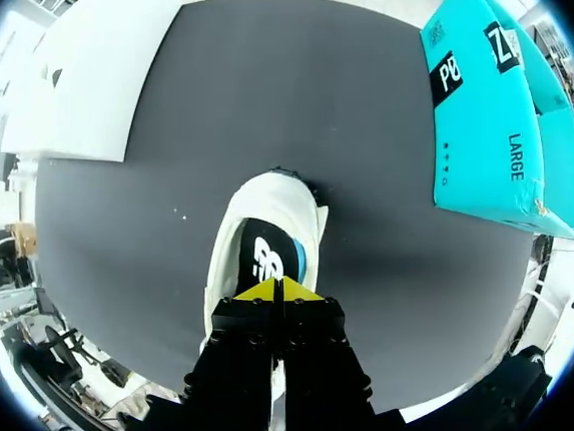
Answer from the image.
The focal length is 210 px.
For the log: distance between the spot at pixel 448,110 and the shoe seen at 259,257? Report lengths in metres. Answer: 0.260 metres.
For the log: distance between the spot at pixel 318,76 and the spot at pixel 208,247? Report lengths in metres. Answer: 0.233 metres.
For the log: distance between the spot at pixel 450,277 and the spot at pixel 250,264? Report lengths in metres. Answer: 0.270 metres.
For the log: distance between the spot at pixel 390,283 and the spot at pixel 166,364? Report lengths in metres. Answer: 0.359 metres.
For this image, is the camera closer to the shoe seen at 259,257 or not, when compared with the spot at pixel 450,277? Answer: Yep.
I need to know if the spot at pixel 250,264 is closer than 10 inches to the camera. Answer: Yep.
